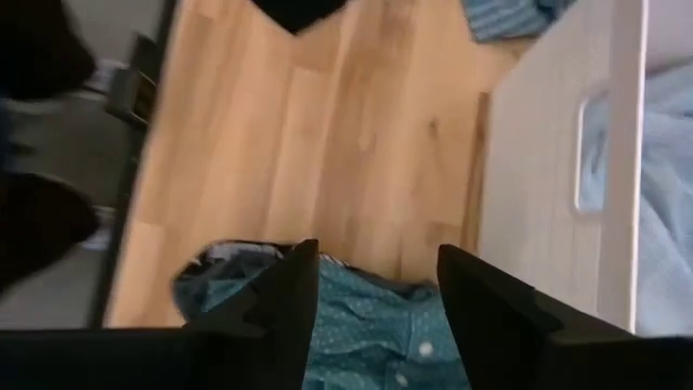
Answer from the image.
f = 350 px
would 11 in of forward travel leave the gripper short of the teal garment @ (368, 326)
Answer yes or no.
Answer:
no
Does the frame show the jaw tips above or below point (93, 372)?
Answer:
above
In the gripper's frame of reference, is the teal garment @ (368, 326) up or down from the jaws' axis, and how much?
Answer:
down: 6.2 in
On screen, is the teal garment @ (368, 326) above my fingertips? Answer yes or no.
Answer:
no
